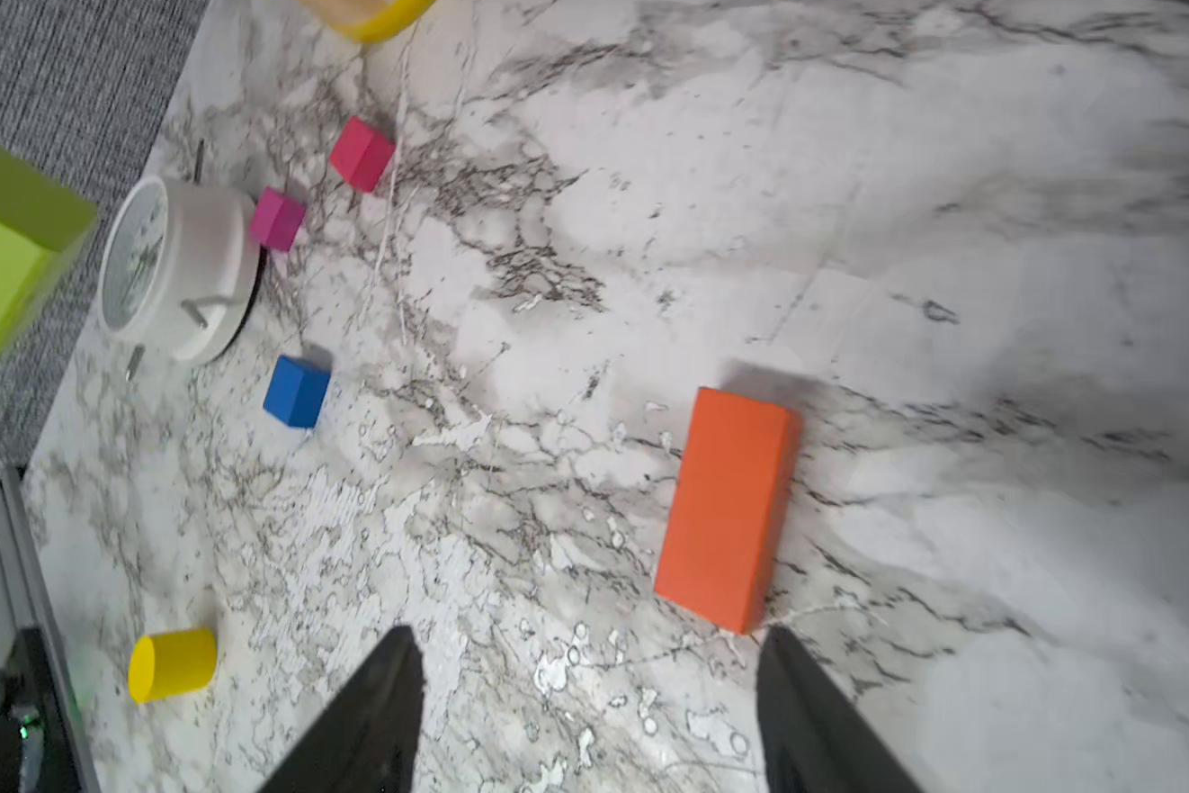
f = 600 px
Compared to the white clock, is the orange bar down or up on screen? down
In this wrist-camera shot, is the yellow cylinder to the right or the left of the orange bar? left
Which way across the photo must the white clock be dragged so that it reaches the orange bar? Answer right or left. right
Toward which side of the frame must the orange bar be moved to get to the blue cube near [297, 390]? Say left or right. left
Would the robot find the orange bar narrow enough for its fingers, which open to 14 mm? no
